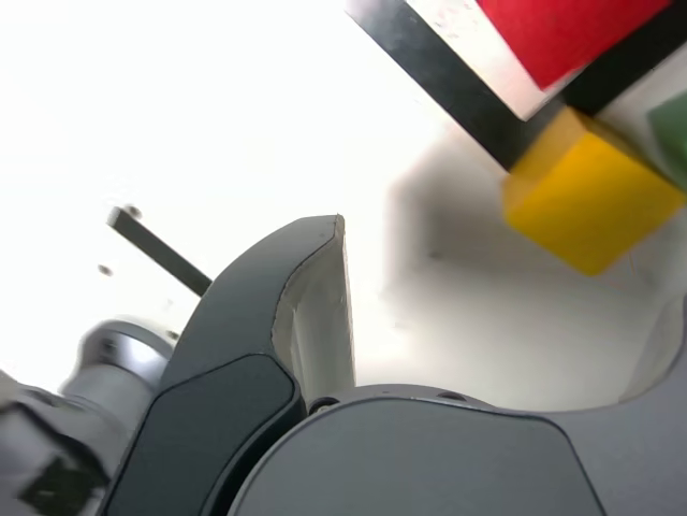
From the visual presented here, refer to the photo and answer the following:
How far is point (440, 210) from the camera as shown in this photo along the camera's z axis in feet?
0.656

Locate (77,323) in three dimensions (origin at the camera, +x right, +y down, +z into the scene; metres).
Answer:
(-0.212, 0.052, 0.336)

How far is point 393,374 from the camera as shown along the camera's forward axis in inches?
10.45

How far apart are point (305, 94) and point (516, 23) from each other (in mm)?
96

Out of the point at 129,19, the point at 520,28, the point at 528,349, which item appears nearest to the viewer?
the point at 520,28

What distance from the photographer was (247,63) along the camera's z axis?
0.189m

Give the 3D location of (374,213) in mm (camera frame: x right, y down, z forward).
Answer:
(17, -23, 210)

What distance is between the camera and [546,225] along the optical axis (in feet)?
0.491

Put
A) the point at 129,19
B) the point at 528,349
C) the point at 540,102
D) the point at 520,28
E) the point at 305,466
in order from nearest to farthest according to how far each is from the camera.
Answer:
the point at 305,466 → the point at 520,28 → the point at 540,102 → the point at 129,19 → the point at 528,349

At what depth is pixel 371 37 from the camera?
169 mm

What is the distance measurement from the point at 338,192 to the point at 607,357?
16.3 cm

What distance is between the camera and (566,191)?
14.1 centimetres

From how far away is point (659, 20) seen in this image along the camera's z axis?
5.59 inches

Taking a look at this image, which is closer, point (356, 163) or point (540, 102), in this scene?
point (540, 102)

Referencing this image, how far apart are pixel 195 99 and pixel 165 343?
188 millimetres

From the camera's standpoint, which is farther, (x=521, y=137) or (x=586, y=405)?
(x=586, y=405)

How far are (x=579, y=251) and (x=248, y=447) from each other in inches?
5.45

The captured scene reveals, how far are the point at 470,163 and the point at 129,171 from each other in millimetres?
188

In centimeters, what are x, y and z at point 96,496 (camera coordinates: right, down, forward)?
(-15.5, 15.0, 26.3)

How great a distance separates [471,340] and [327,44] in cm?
16.8

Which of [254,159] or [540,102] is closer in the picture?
[540,102]

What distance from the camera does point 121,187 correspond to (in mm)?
248

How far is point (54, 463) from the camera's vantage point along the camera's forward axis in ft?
0.839
